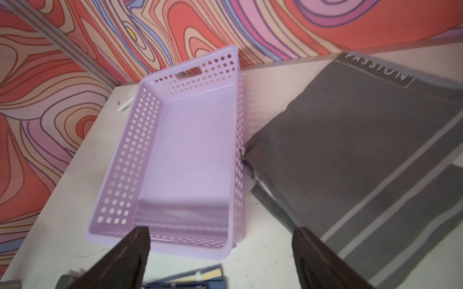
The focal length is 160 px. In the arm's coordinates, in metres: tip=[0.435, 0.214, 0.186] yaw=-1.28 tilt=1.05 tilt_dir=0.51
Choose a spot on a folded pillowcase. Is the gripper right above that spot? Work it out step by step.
Folded pillowcase: at (350, 149)
Where the gripper would land: (268, 244)
Offset right in the image ≈ 0.133 m
Offset up in the image ≈ 0.109 m
Image right, in the arm's axes = (cos(yaw), sin(yaw)) = (cos(-1.28), sin(-1.28)) = (0.287, -0.958)
Image up, in the arm's axes = (-sin(yaw), cos(yaw)) = (0.958, 0.287)
Move = offset right × image right + offset up × image up = 0.133 × (0.287, -0.958) + 0.109 × (0.958, 0.287) = (0.143, -0.096) m
New position = tip + move = (0.435, 0.214) + (0.143, -0.096) = (0.578, 0.118) m
Distance to move = √(0.143² + (-0.096)²) = 0.172 m
Lined up (within 0.02 m)? 0.172 ≥ 0.02, so no
